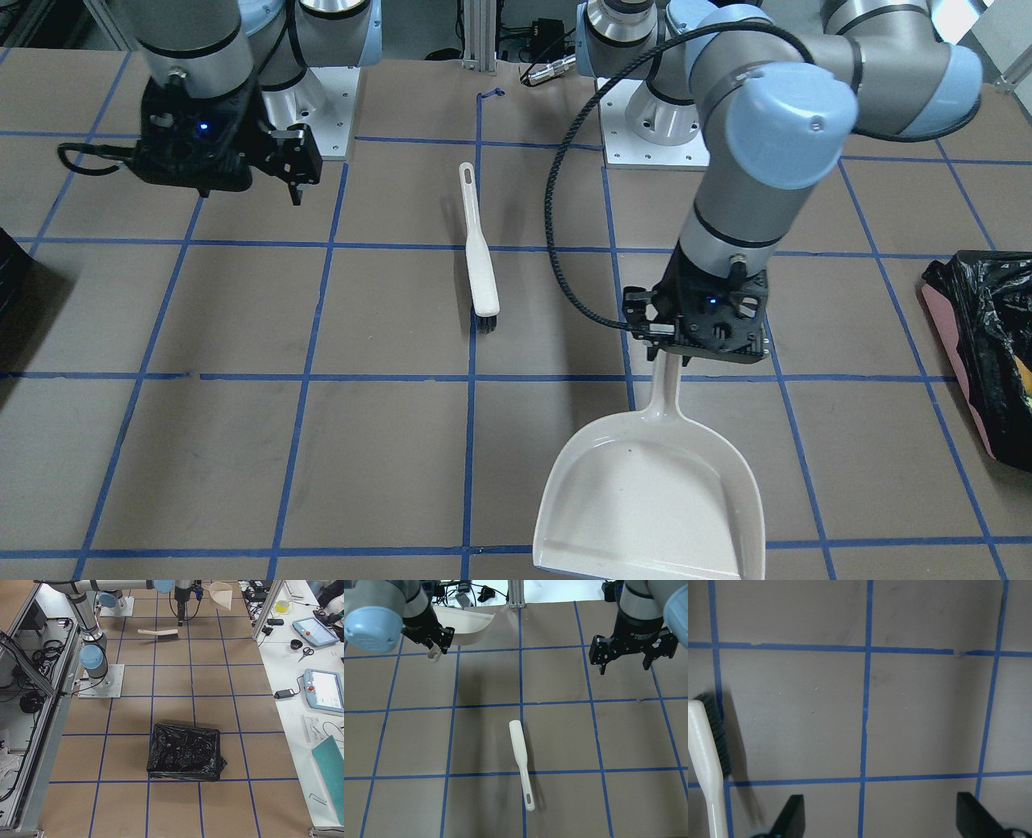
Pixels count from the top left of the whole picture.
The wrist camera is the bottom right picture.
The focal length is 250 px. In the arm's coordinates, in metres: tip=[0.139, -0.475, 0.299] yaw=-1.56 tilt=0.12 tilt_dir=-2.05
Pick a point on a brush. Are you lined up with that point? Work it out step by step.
Brush: pixel (704, 758)
Going straight down, the gripper lands at: (850, 716)
Error right in the image ≈ -0.232 m
Error up in the image ≈ -0.049 m
Image right, in the arm's axes = (cos(yaw), sin(yaw)) = (cos(-1.56), sin(-1.56)) = (0.011, -1.000)
Image up, in the arm's axes = (-sin(yaw), cos(yaw)) = (1.000, 0.011)
Move = error right × image right + error up × image up = -0.232 × (0.011, -1.000) + (-0.049) × (1.000, 0.011) = (-0.052, 0.231) m
New position = tip + move = (0.139, -0.475) + (-0.052, 0.231) = (0.087, -0.244) m
Length of the move = √((-0.052)² + 0.231²) = 0.237 m
Lined up (within 0.02 m)? 0.237 ≥ 0.02, so no
